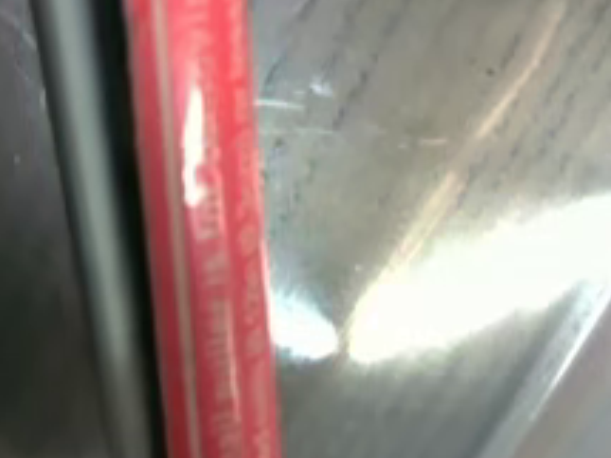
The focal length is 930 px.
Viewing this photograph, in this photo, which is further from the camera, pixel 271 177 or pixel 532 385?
pixel 532 385

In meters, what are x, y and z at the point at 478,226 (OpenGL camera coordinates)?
(0.021, 0.000, -0.115)

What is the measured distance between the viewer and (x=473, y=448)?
0.129 m

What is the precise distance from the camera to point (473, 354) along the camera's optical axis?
123mm

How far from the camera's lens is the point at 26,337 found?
4.06 inches

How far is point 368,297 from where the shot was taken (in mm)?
114

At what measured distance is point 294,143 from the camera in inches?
4.10

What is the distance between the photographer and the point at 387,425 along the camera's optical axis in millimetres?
124

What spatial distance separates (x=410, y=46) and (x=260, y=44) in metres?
0.017

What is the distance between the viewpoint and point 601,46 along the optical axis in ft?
0.363

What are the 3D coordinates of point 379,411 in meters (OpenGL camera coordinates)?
(0.010, -0.024, -0.122)

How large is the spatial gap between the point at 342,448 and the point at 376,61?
2.03 inches

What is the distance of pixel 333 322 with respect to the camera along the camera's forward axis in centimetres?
11.4

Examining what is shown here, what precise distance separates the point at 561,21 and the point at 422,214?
0.087ft

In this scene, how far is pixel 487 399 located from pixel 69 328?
2.27 inches

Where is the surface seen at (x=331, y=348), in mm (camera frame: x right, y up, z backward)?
(3, -15, -116)

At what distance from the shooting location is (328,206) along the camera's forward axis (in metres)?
0.108

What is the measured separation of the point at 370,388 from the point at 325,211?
2.6 cm
